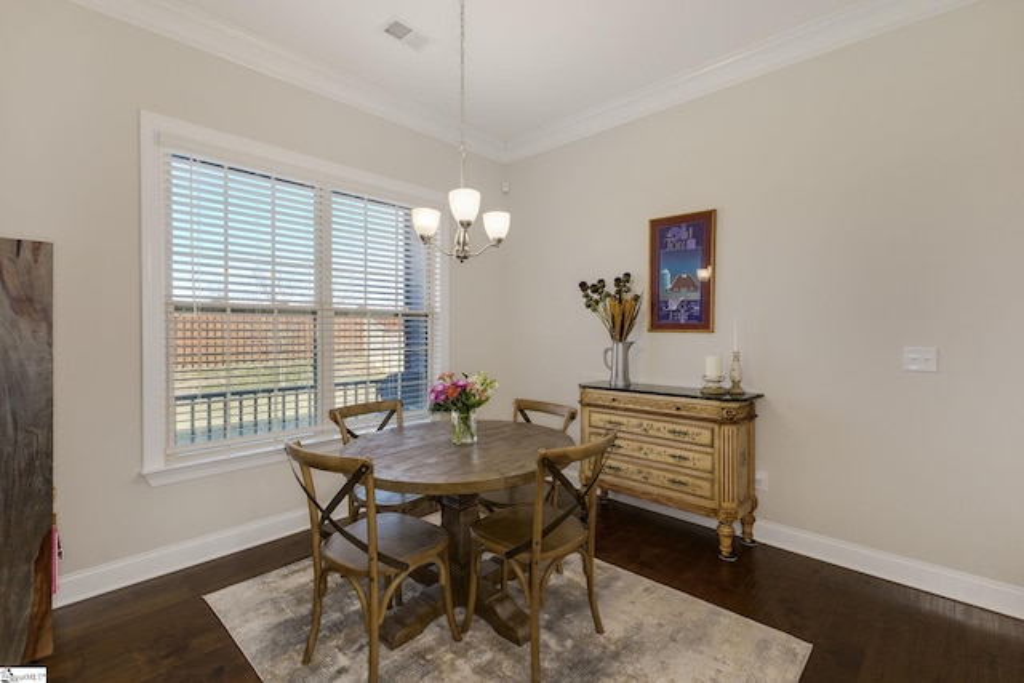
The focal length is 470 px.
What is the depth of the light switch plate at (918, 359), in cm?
250.6
